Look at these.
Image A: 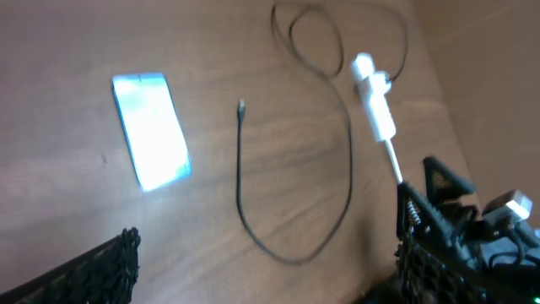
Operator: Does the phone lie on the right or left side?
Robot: Left.
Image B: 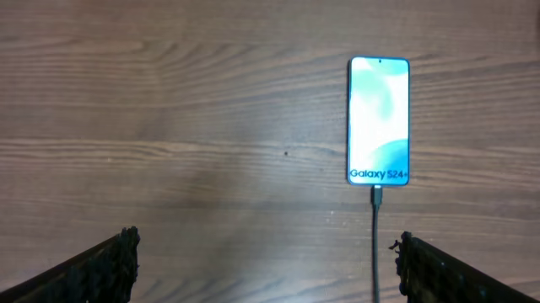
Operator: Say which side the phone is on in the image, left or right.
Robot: Right.
